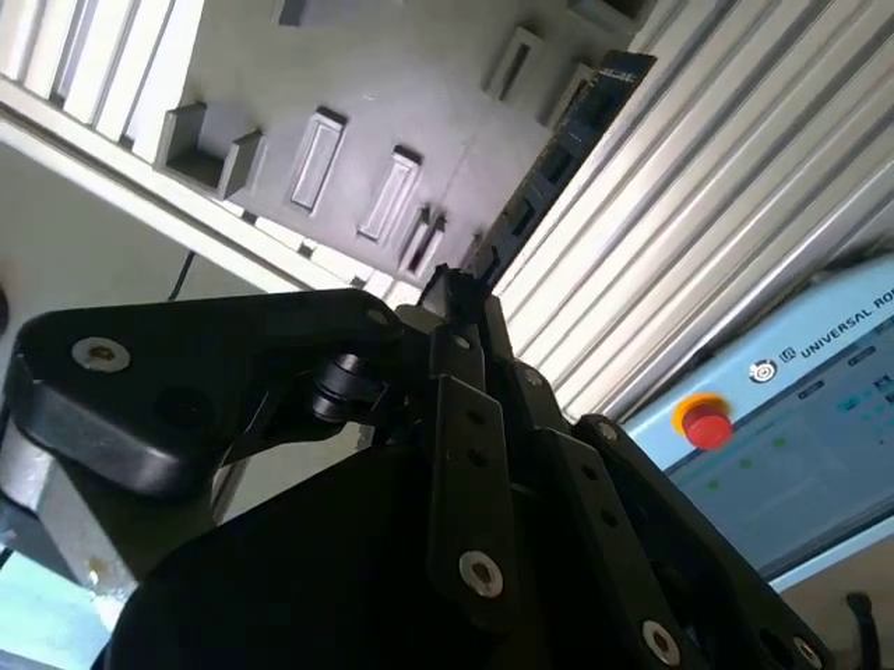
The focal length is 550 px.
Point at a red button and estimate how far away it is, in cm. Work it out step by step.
Position in the image: (706, 423)
Endpoints: (696, 405), (717, 447)
Apparent size = sqrt((717 - 696)^2 + (447 - 405)^2) = 47 px
Actual size: about 3.1 cm
Depth = focal length * actual size / apparent size = 550 * 3.1 / 47 = 36.3 cm
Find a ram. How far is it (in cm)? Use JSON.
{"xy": [559, 155], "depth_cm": 14.5}
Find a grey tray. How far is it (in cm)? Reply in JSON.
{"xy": [351, 84], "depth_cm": 30.0}
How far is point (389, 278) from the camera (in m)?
0.36
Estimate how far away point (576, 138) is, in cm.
14.0
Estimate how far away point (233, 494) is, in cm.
46.9
